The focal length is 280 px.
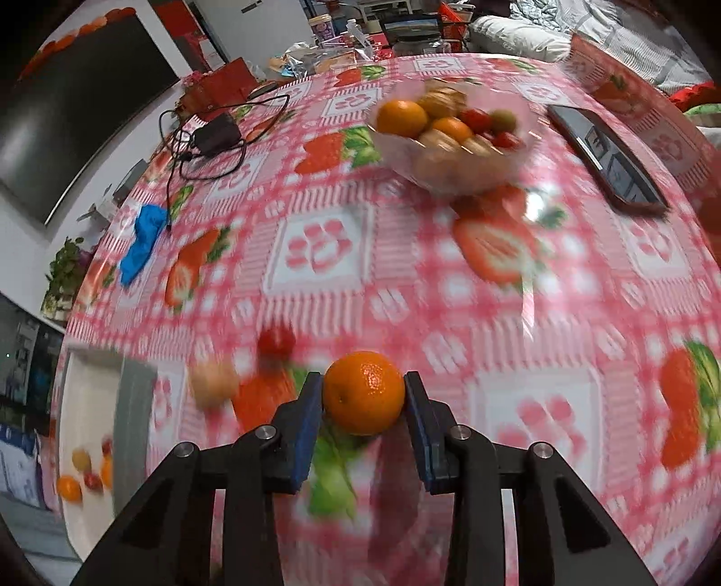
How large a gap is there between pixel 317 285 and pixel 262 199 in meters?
0.120

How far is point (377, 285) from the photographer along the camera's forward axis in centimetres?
15.6

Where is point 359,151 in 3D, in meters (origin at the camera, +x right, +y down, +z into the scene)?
(-0.004, -0.140, 0.219)

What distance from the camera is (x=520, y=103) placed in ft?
0.457

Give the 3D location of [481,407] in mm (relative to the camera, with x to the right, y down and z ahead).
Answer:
(54, 45, 113)

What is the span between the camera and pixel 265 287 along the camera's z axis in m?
0.178

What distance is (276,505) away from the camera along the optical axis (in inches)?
4.53

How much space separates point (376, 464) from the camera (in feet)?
0.376

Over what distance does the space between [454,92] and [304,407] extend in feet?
0.771

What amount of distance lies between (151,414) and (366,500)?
7.01 inches

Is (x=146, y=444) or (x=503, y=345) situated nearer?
(x=503, y=345)

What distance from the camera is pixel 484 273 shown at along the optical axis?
0.463 feet

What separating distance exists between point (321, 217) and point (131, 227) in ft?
1.199

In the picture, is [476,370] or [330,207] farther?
[330,207]

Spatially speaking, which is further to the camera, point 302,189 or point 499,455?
point 302,189

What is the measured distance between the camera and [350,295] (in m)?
0.157

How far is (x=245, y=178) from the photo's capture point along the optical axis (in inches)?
9.99
